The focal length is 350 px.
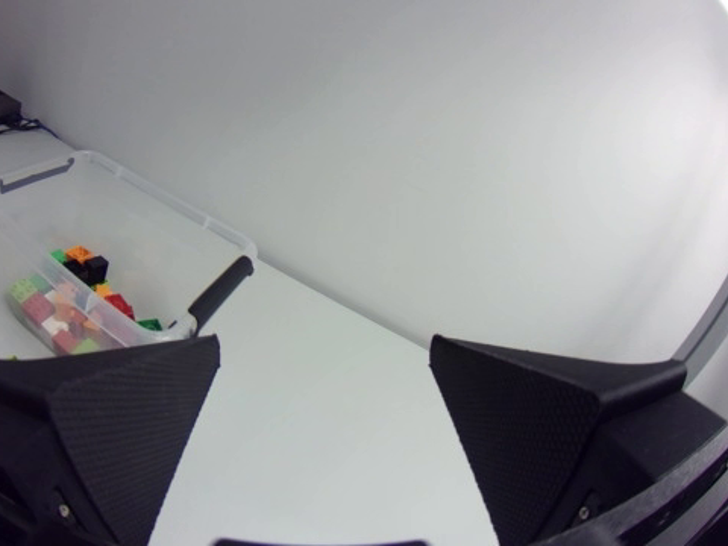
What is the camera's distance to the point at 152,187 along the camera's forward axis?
332mm

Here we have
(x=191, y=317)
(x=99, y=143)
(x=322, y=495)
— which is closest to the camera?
(x=191, y=317)

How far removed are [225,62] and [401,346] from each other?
2.092 feet

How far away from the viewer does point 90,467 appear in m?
0.036

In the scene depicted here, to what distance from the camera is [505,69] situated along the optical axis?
0.472 metres

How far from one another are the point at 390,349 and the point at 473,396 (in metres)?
0.570

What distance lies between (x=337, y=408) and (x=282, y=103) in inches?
19.88

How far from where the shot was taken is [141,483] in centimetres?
5.2

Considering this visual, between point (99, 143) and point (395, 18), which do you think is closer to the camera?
point (395, 18)

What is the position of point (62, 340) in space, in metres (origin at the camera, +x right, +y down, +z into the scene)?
(-0.297, 0.074, 0.243)

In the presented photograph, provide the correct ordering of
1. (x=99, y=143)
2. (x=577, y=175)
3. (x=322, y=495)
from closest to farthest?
(x=322, y=495), (x=577, y=175), (x=99, y=143)

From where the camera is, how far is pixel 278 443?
0.365 metres

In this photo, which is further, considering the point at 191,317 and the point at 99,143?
the point at 99,143

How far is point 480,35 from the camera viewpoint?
451 mm

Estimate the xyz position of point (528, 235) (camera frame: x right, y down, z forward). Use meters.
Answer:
(0.310, -0.066, 0.593)

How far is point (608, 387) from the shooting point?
1.68 inches

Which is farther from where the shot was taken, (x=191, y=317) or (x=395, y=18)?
(x=395, y=18)

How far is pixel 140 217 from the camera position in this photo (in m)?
0.343

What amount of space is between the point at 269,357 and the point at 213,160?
39.5cm

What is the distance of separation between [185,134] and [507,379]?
702mm

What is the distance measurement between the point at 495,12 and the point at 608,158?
1.096ft

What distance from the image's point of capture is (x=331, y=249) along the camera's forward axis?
0.649 meters

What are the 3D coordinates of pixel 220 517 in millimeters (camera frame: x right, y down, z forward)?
(-131, 244, 254)
